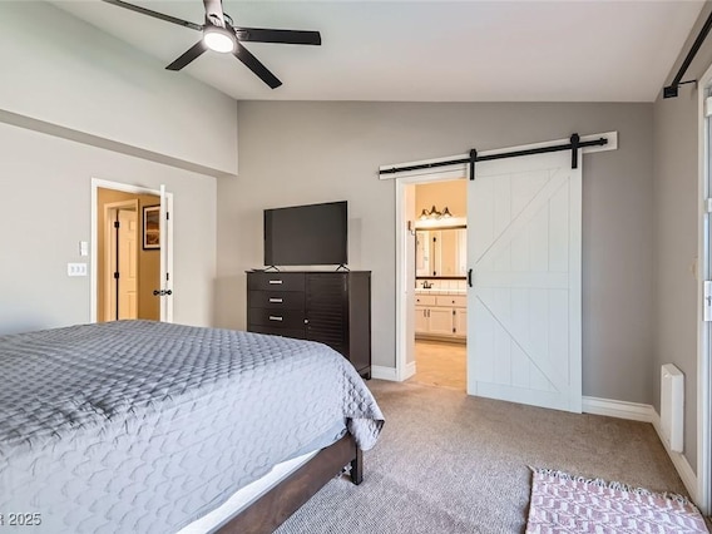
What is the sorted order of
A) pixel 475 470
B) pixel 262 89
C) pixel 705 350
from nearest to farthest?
pixel 705 350 → pixel 475 470 → pixel 262 89

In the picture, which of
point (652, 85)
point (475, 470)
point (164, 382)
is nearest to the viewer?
point (164, 382)

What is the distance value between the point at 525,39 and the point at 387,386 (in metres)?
3.00

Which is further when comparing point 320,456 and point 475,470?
point 475,470

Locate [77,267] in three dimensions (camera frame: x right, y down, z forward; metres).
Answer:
(-2.56, 0.01, 3.58)

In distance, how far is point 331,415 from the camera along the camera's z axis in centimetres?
177

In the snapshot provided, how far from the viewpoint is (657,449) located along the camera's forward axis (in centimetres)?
230

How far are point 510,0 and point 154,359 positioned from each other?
2.41m

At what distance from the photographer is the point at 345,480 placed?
200 centimetres

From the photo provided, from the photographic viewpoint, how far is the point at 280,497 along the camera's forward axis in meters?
1.53

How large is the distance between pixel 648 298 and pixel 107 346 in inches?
138

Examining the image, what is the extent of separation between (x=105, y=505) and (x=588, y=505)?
1981mm

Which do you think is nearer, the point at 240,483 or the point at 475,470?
the point at 240,483

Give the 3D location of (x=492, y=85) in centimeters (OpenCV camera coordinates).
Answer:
(109, -144, 295)

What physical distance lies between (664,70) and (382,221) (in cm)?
244

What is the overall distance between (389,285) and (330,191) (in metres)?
1.25

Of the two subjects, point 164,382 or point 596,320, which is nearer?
point 164,382

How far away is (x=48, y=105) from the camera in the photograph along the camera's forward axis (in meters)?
3.08

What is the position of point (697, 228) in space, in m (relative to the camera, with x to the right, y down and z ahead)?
(1.68, -0.19, 1.78)

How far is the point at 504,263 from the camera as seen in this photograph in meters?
3.24

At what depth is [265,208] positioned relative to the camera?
15.4ft

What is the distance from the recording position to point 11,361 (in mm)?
1583

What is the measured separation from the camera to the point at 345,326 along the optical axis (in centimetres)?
365
